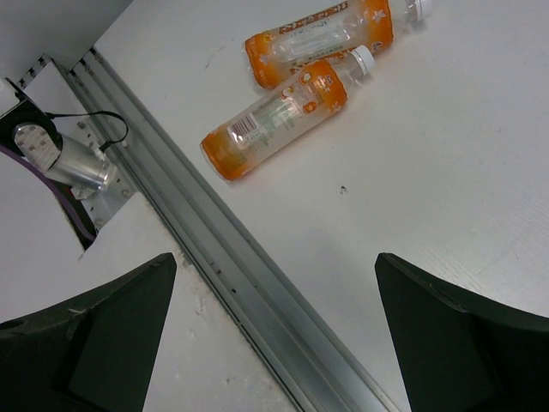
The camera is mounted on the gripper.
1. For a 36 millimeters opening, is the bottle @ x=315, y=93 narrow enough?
No.
